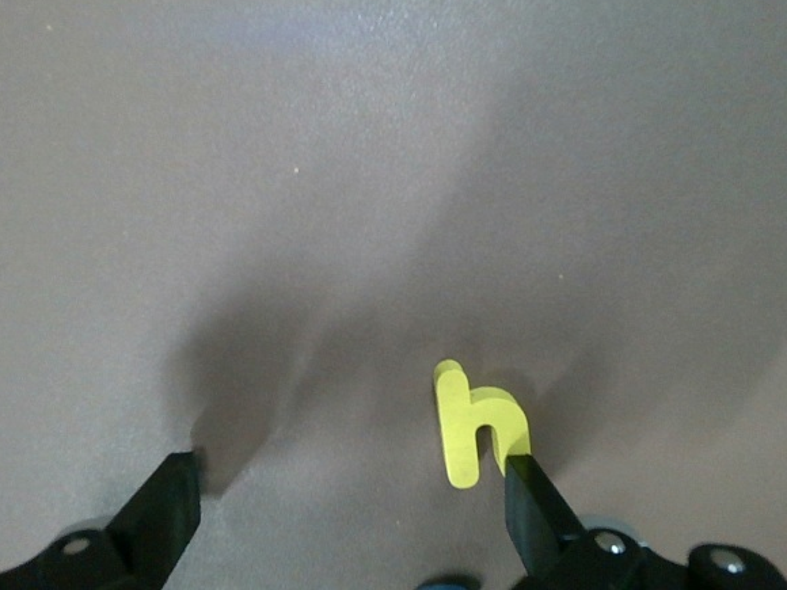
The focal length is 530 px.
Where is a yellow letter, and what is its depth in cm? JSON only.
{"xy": [464, 410], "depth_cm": 14.1}
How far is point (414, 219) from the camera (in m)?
0.143
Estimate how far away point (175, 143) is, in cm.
14.1
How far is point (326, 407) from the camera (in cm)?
14.9
